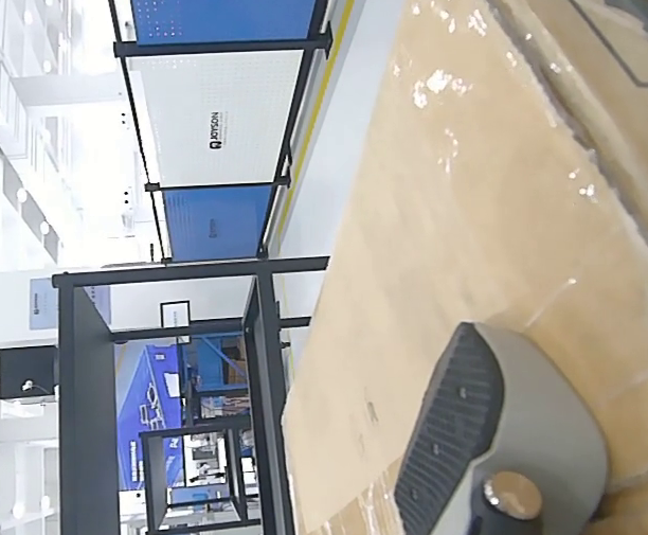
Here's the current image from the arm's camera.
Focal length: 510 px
Q: In this picture, how far from the camera is pixel x=577, y=3 in meters? Roughly is fine.
A: 0.1
Q: Where along the depth axis is pixel x=100, y=206, counting from the camera in meters? Roughly is fine.
A: 5.5
Q: Distance of pixel x=122, y=173 from the lens in meters? Roughly is fine.
A: 5.6
Q: Can you estimate how far pixel x=122, y=173 is from pixel x=58, y=134 in meters? Roughly is fine.
A: 0.9
